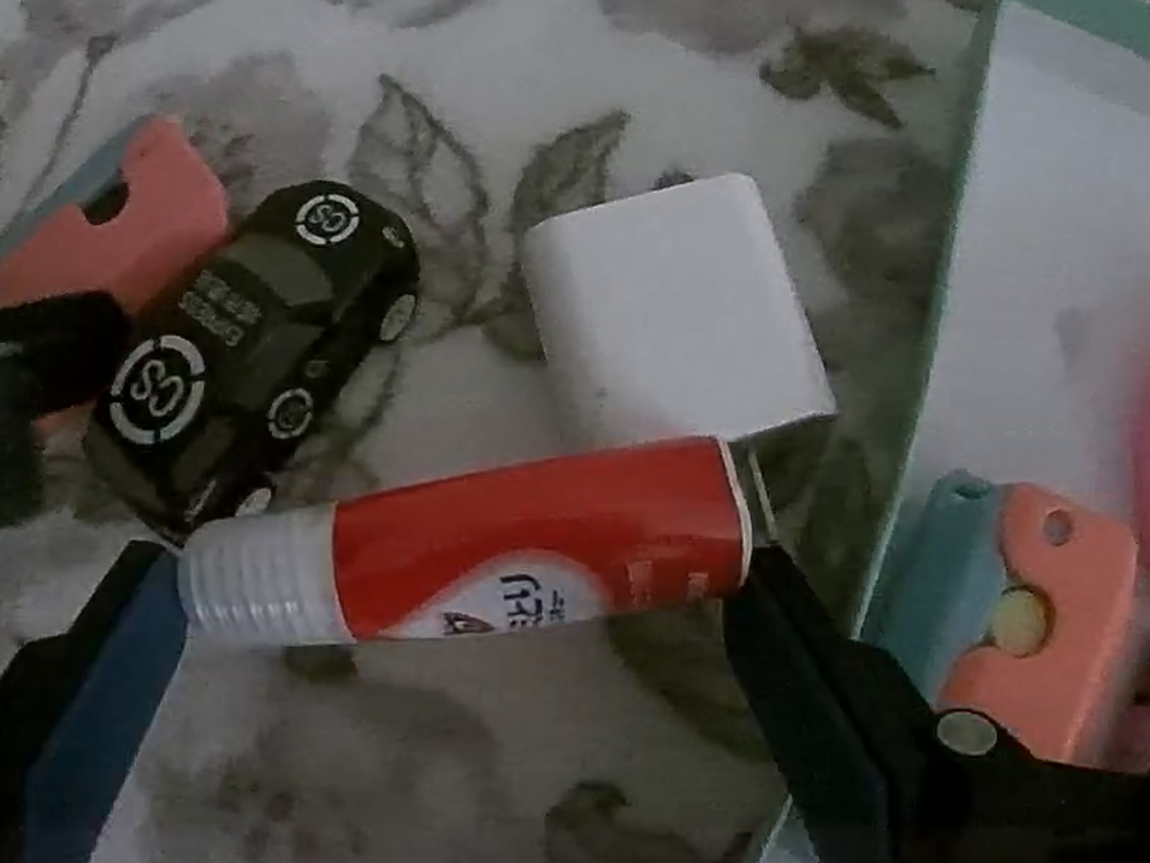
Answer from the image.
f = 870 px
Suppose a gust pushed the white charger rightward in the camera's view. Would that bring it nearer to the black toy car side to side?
no
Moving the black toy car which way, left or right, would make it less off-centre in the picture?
right
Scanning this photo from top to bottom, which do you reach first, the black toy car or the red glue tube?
the black toy car
